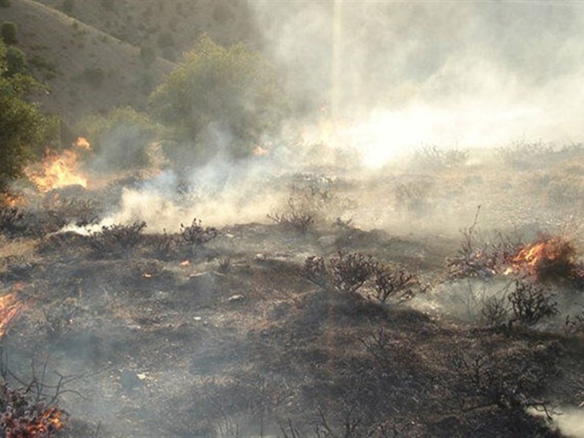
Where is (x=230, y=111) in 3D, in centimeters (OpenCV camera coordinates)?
(-250, -439, 2367)

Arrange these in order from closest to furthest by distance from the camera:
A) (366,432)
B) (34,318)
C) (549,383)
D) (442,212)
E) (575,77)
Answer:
(366,432) < (549,383) < (34,318) < (442,212) < (575,77)

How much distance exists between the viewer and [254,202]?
16.0 meters

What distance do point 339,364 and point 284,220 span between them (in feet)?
21.4

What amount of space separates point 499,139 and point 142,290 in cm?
2124

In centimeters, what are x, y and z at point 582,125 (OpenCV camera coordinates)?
(1393, -449, 2817)

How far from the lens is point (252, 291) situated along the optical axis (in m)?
9.44

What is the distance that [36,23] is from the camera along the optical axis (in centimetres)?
4464

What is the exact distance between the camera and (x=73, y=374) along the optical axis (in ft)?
22.4

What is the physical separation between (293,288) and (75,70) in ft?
129

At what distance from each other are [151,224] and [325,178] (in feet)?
22.6

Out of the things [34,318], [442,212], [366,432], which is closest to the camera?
[366,432]

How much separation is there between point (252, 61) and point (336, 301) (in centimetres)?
1798

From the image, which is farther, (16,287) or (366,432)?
(16,287)

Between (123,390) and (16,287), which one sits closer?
(123,390)

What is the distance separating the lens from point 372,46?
168 ft

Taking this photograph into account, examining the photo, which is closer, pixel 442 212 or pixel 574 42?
pixel 442 212

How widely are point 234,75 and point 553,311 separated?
58.9ft

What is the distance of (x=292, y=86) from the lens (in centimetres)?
4732

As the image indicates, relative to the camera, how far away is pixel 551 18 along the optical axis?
49379 mm

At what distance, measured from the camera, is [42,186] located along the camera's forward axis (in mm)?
18859

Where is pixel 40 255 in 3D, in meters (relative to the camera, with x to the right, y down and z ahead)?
(-4.91, 0.71, 11.29)

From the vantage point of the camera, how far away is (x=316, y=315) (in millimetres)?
8428
